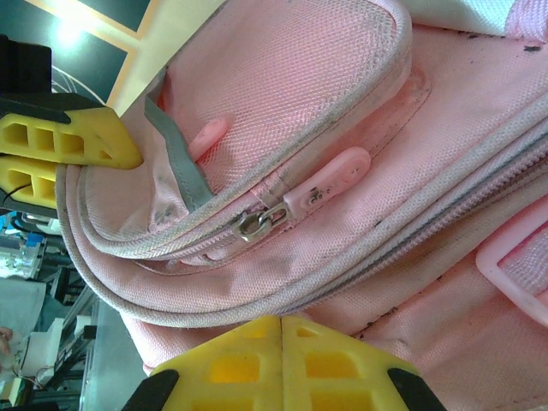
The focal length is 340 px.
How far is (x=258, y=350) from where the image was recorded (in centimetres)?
7.1

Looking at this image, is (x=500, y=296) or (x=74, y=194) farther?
(x=74, y=194)

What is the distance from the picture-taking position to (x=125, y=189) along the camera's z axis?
0.150m

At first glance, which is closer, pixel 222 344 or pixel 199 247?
pixel 222 344

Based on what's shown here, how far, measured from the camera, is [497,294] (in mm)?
90

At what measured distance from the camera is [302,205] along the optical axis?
0.297 feet

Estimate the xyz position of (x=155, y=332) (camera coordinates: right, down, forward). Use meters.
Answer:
(-0.041, 0.043, 0.118)

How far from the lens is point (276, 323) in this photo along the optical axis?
0.084 m

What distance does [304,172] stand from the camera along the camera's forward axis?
0.090 meters

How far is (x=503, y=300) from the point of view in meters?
0.090

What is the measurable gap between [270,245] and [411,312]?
44 millimetres

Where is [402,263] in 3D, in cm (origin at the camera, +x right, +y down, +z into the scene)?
(3.5, 1.5, 9.2)

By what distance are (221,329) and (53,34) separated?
0.665m

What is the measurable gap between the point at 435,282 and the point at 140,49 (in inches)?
26.39

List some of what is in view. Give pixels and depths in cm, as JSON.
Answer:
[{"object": "metal slider", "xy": [253, 224], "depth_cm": 9.6}]

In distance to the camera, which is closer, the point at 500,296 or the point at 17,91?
the point at 500,296

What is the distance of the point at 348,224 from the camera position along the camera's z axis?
0.280ft

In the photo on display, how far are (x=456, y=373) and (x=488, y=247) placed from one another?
0.035 meters
